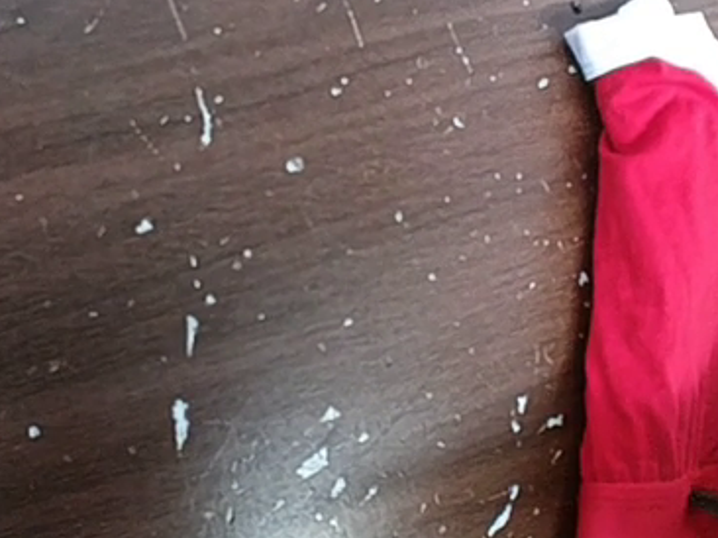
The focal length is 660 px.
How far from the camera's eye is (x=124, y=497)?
0.15 meters

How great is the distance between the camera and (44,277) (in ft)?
0.48

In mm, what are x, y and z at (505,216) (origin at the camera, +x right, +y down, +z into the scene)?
(47, -16, 209)

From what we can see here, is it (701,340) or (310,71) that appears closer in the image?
(310,71)

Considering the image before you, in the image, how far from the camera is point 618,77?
22.2 cm

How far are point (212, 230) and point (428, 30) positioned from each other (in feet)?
0.33

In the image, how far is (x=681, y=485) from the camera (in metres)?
0.20

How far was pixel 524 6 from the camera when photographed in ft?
0.75

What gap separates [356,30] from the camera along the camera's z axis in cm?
19.4

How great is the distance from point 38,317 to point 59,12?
0.268ft

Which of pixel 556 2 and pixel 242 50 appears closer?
pixel 242 50

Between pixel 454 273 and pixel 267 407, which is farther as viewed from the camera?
pixel 454 273

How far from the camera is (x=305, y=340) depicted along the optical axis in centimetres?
17.4

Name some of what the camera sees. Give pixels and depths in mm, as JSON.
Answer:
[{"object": "folded red cloth briefs", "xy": [669, 315], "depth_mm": 204}]

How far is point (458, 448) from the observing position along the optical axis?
0.19 m

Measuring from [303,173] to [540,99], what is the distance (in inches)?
3.86

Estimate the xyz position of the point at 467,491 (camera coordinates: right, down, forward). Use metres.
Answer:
(0.034, 0.067, 0.191)

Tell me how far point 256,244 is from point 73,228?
0.05 metres
